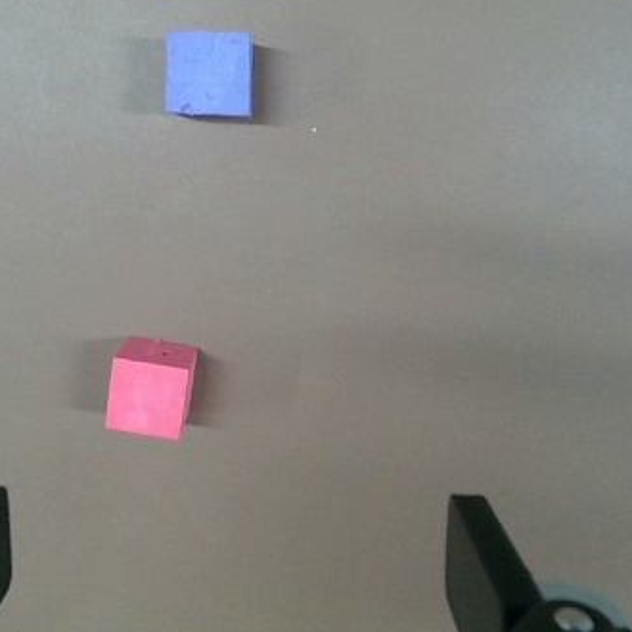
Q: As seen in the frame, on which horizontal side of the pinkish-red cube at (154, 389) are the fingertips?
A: right
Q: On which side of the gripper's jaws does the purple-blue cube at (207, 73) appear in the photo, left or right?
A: left
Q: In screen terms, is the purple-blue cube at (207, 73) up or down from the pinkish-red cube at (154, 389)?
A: up
